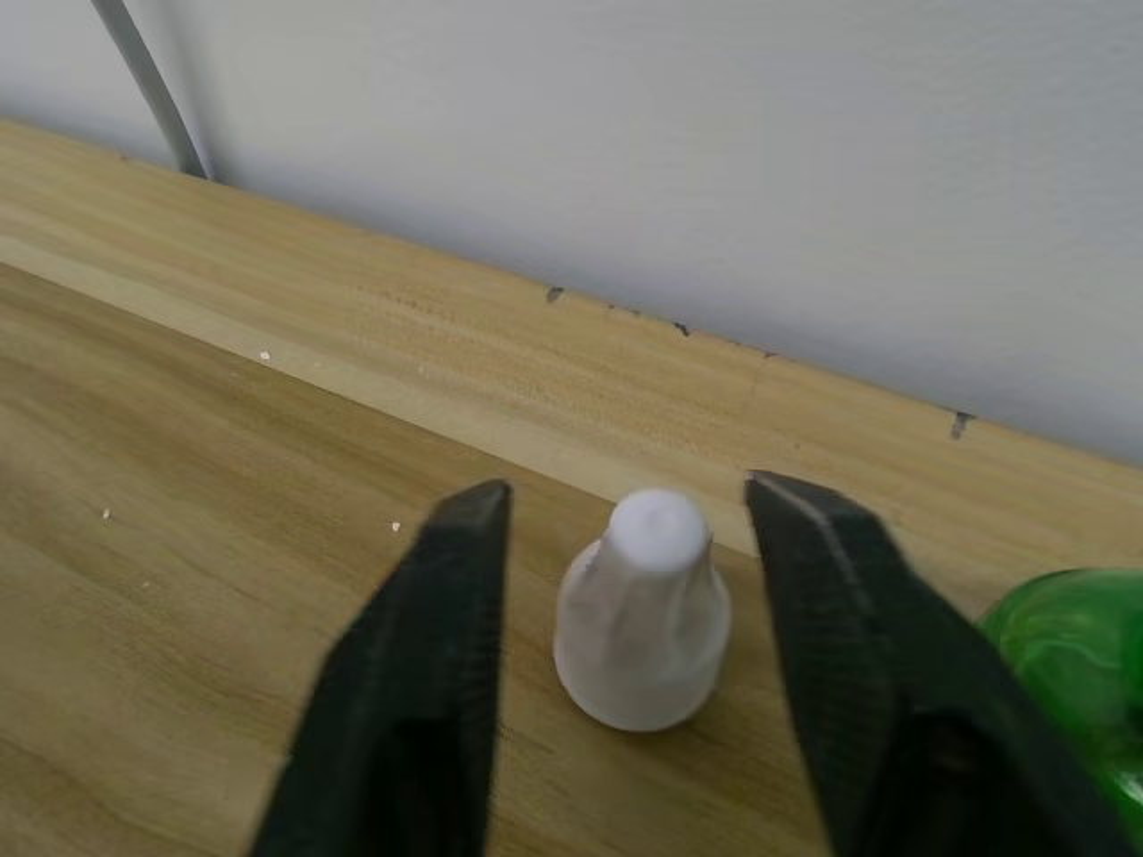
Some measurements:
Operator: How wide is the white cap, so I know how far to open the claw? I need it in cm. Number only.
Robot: 2.6
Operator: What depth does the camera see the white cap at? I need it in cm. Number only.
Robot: 10.3
